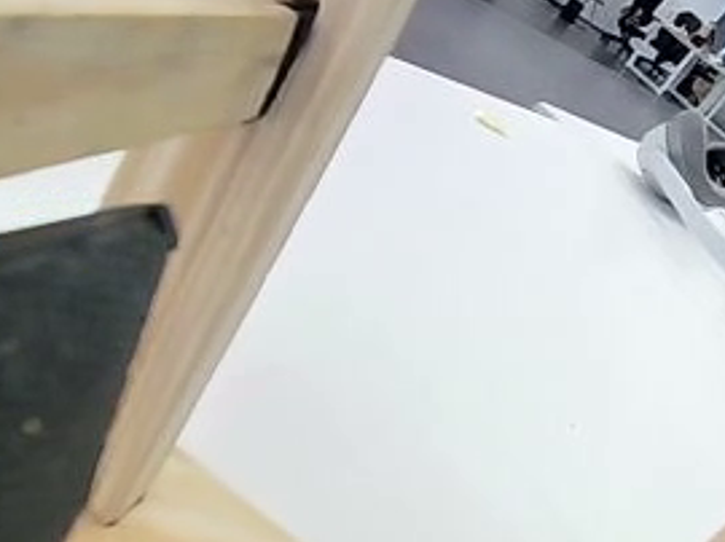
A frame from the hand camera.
| estimated 3D distance, the surface at 210,226 to the surface at 46,334 | 12 cm |
| more remote of the surface at 95,315 and the surface at 17,111 | the surface at 17,111 |
| depth reading for the surface at 46,334 | 7 cm |
| the surface at 119,71 distance from lens | 13 cm |
| distance the surface at 17,111 to the surface at 353,71 | 8 cm |
| the surface at 210,226 depth from viewpoint | 19 cm |
| line length the surface at 119,71 to the surface at 256,49 | 4 cm |
| distance from camera to the surface at 353,71 | 18 cm |
